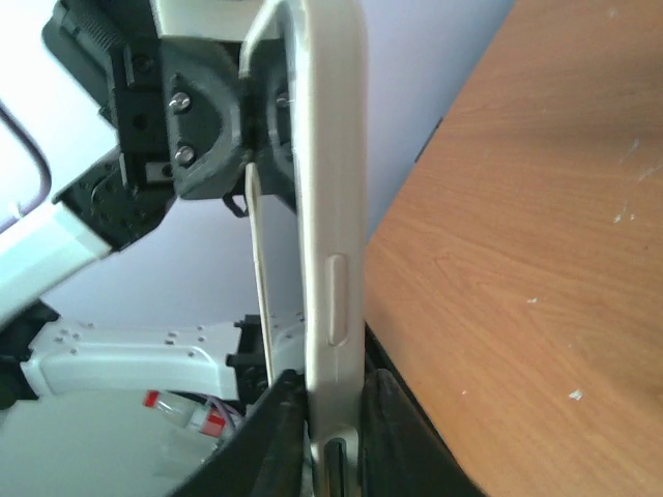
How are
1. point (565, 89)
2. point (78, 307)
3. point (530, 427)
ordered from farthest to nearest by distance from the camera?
point (78, 307) → point (565, 89) → point (530, 427)

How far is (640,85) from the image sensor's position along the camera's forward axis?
1.053ft

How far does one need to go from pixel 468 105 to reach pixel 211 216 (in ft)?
1.405

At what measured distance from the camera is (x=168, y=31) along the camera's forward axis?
0.542ft

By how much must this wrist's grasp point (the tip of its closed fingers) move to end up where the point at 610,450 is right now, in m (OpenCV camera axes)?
(0.155, 0.082, 0.128)

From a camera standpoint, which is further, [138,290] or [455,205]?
[138,290]

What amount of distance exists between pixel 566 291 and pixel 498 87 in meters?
0.322

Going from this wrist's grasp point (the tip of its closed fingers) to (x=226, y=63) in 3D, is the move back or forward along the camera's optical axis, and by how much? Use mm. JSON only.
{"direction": "forward", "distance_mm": 43}

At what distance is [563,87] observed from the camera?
40.3 centimetres

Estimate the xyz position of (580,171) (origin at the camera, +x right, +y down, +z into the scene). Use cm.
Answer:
(20.8, -6.3, 33.4)

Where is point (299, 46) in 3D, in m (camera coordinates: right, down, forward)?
(-0.005, -0.032, 0.064)

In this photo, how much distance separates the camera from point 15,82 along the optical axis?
1.802ft

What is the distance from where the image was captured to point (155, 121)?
0.180 meters

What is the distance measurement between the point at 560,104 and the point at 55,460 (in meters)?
0.990

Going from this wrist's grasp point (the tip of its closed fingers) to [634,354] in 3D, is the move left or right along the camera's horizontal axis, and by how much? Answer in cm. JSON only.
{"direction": "right", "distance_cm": 17.7}

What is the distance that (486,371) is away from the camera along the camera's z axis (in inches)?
12.79

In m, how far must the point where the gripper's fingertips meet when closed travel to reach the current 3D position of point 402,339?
0.365

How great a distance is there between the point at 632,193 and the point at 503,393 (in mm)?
171

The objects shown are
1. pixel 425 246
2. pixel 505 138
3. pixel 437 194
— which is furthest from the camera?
pixel 437 194

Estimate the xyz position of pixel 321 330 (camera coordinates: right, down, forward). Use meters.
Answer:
(-0.002, 0.016, 0.077)

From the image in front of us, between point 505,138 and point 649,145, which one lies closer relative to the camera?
point 649,145

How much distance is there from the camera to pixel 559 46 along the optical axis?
43.9cm

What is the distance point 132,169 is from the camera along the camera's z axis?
0.605 ft

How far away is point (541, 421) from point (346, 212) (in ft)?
0.874

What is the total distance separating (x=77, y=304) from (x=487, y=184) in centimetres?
65.5

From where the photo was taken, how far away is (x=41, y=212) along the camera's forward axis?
28.9 centimetres

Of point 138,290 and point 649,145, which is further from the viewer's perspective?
point 138,290
